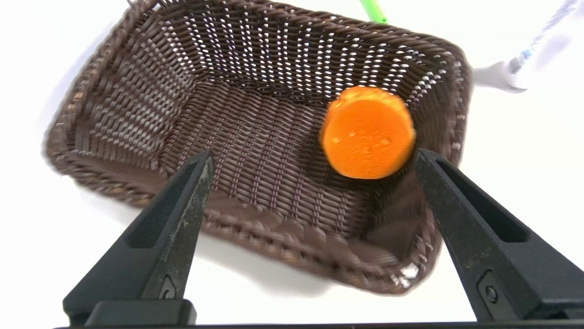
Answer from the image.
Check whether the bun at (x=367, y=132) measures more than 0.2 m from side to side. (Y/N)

N.

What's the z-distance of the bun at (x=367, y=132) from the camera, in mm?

247 mm.

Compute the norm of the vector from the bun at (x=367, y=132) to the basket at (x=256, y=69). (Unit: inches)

5.7 in.

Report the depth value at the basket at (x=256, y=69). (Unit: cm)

31.7 cm.

